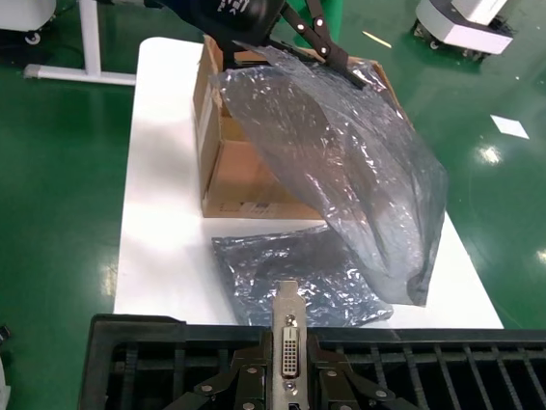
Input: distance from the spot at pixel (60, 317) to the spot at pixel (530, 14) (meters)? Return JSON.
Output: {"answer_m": 5.503}
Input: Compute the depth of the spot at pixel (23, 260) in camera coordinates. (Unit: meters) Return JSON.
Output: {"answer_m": 1.134}
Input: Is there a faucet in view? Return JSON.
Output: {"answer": false}
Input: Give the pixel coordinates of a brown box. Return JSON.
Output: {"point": [248, 178]}
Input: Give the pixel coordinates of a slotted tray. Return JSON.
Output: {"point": [151, 339]}
